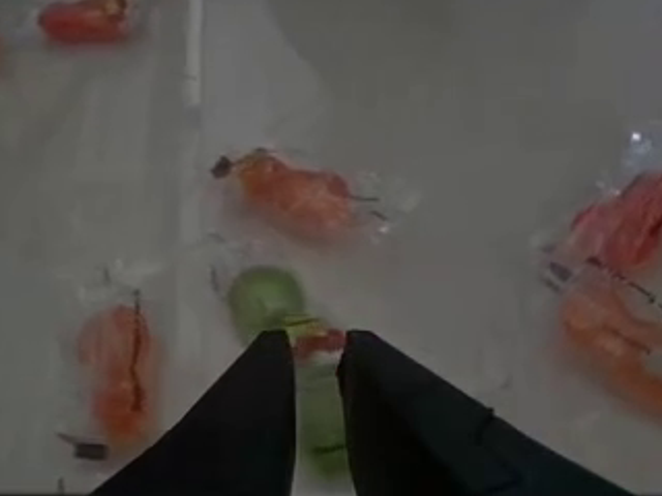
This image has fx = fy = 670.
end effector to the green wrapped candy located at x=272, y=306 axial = 102 millimetres
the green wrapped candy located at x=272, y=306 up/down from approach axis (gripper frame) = down 42 millimetres
